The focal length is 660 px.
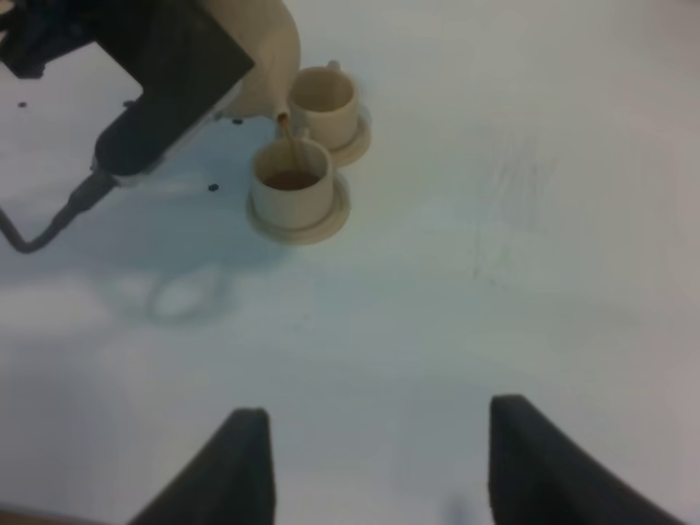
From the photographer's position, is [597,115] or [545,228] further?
[597,115]

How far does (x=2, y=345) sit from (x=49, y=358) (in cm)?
3.1

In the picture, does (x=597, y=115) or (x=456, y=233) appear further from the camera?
(x=597, y=115)

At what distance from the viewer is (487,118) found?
0.532 m

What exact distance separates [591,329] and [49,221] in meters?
0.364

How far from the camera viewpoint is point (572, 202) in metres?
0.476

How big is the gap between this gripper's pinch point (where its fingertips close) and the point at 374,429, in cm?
25.8

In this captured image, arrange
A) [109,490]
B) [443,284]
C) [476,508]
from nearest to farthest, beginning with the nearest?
[109,490]
[476,508]
[443,284]

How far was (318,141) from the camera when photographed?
1.578 ft

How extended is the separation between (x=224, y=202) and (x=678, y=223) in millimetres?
318

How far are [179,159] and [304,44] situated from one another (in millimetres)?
168

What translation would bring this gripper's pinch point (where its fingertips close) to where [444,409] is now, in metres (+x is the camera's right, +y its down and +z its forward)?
(0.050, 0.053, 0.257)

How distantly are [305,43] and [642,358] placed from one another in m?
0.379

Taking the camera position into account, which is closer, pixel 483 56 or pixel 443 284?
pixel 443 284

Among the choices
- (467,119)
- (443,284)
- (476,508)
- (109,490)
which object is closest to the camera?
(109,490)

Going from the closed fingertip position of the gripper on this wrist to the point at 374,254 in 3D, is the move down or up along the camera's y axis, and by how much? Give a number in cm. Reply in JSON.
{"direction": "up", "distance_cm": 3.6}

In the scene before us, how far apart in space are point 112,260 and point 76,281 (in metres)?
0.026

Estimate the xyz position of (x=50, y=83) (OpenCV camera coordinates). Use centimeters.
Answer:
(-24.5, -14.6, 54.7)

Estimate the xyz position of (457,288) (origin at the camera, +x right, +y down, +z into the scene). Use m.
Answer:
(0.068, 0.016, 0.429)

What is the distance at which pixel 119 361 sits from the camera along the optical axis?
397mm

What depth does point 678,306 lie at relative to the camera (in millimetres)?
424

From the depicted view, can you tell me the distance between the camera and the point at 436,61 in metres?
0.576

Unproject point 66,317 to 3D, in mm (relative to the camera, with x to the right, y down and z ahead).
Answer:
(-176, 33, 414)

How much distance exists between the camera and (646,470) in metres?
0.097

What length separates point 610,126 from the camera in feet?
1.735

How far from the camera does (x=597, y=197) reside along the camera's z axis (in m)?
0.480

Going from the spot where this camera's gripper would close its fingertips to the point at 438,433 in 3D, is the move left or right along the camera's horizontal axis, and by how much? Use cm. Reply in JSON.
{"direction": "right", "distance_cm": 4.5}
